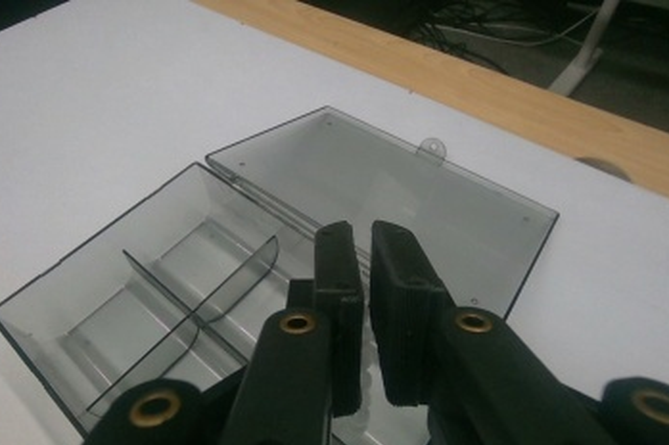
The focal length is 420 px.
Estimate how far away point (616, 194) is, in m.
0.272
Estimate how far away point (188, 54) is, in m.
0.400
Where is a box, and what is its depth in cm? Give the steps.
Pixel: (148, 309)
Opposite edges: (0, 328), (502, 186)
Size in the image = √((502 − 0)² + (328 − 186)²) = 522 px
True size ≈ 29.0 cm
Distance from the camera = focal length × true size / size in the image = 420 × 29.0 / 522 = 23.3 cm
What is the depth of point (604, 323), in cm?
22.0
